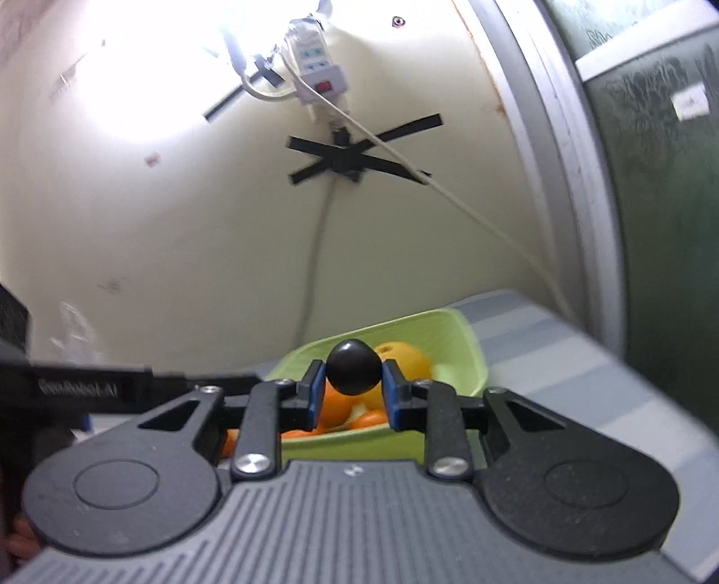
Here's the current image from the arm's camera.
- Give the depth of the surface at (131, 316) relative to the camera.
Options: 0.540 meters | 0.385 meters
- 0.540 meters
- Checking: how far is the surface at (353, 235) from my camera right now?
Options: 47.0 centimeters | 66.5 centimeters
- 47.0 centimeters
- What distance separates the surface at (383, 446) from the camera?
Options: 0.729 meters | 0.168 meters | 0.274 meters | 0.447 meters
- 0.168 meters
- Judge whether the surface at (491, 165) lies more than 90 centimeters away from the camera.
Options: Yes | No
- No
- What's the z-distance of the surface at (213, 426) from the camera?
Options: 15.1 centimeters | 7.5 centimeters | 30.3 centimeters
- 7.5 centimeters
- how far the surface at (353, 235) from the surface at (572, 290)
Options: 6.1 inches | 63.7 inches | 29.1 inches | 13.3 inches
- 13.3 inches
